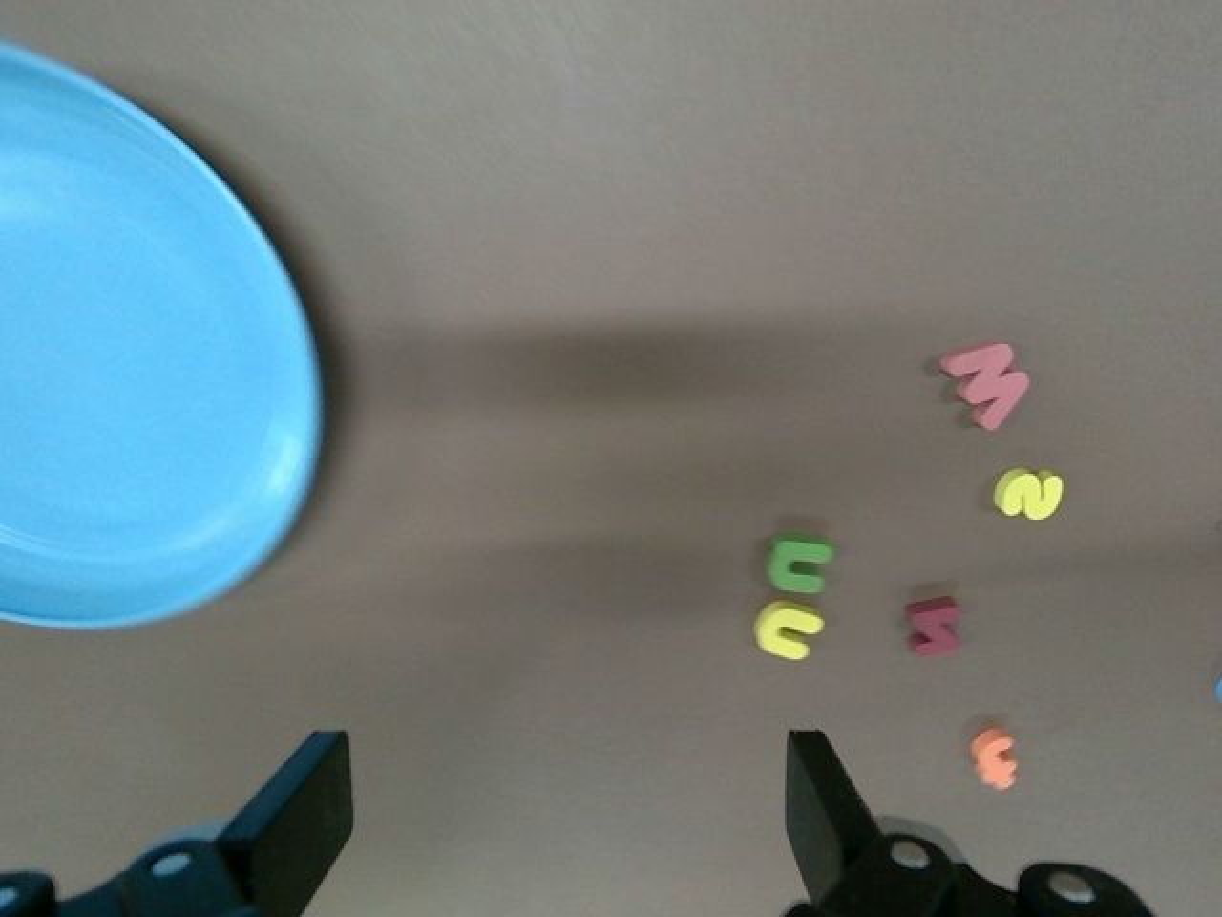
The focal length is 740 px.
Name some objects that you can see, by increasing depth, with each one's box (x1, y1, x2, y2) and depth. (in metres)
- blue plate: [0, 44, 321, 629], 0.272 m
- yellow letter: [995, 468, 1064, 520], 0.305 m
- yellow letter: [754, 600, 825, 661], 0.321 m

